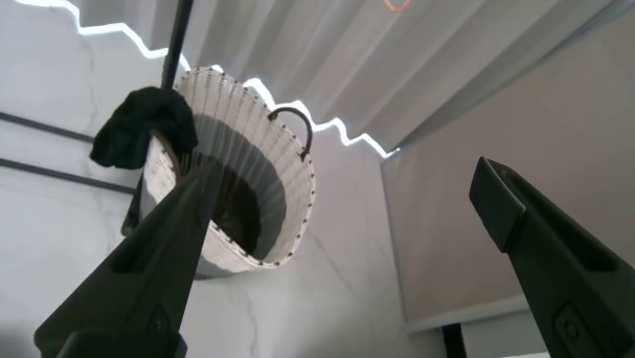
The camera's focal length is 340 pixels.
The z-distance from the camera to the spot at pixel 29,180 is 925 millimetres.
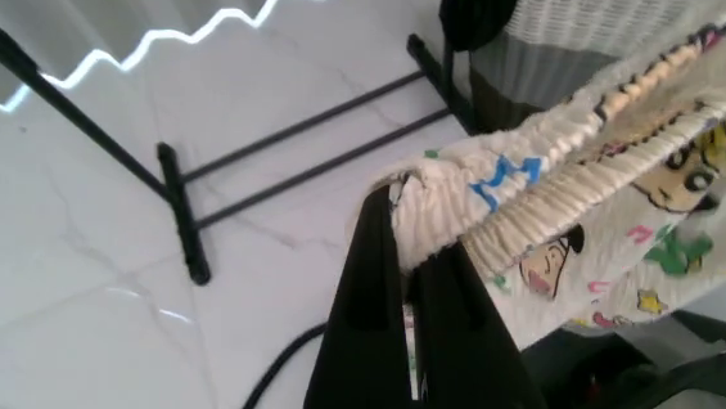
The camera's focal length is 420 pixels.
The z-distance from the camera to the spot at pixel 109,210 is 1029 millimetres.
